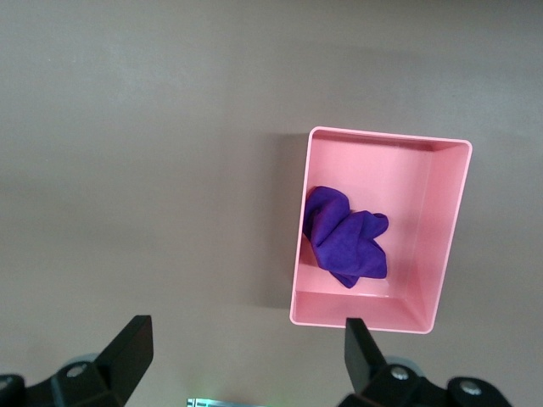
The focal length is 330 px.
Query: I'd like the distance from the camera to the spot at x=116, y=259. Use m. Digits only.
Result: 0.626
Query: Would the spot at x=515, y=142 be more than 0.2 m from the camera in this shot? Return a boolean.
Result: true
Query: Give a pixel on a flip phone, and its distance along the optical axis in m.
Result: no flip phone in this image
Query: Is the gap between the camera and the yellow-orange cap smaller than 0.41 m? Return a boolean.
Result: yellow-orange cap not visible
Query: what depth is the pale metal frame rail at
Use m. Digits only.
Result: not in this picture
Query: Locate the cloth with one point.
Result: x=344, y=238
